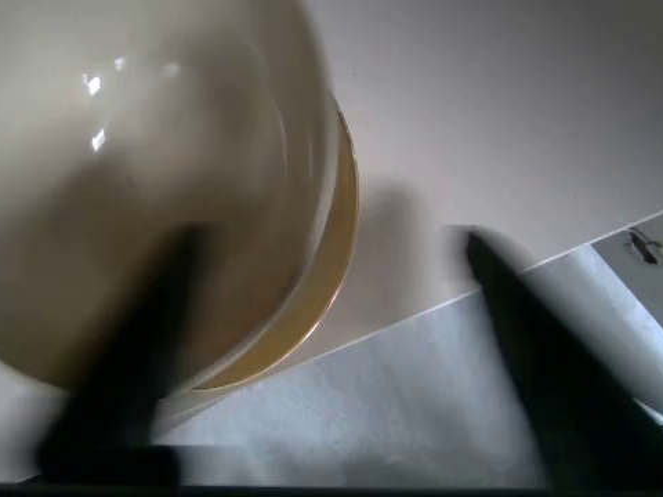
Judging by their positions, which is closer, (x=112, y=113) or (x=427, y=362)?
(x=112, y=113)

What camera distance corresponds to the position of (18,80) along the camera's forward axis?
0.481 ft

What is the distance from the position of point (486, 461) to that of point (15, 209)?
631mm

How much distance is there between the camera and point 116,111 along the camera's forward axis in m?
0.168

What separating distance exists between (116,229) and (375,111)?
130 mm

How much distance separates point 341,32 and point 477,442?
56.7 centimetres

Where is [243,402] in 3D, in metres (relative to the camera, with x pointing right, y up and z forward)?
(-0.138, -0.239, 0.692)

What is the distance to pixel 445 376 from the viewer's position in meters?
0.621

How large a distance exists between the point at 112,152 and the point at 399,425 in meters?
0.571

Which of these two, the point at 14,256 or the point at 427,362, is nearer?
the point at 14,256

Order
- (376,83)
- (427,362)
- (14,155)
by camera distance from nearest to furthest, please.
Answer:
(14,155)
(376,83)
(427,362)

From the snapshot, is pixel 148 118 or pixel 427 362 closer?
pixel 148 118

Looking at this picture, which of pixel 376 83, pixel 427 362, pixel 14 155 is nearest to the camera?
pixel 14 155

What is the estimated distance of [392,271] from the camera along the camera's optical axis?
0.698ft

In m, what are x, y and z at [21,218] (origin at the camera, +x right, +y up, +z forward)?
(-0.117, 0.011, 0.161)

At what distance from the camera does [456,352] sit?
2.024ft

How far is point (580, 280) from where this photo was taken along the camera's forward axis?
1.938 feet

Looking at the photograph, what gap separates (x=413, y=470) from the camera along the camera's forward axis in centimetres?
63.2

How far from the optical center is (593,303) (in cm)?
58.9

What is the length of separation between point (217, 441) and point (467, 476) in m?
0.369

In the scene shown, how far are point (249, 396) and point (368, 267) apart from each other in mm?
543

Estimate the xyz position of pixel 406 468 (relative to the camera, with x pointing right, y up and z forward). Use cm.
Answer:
(10.2, -30.6, 63.3)

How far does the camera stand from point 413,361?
2.060 feet
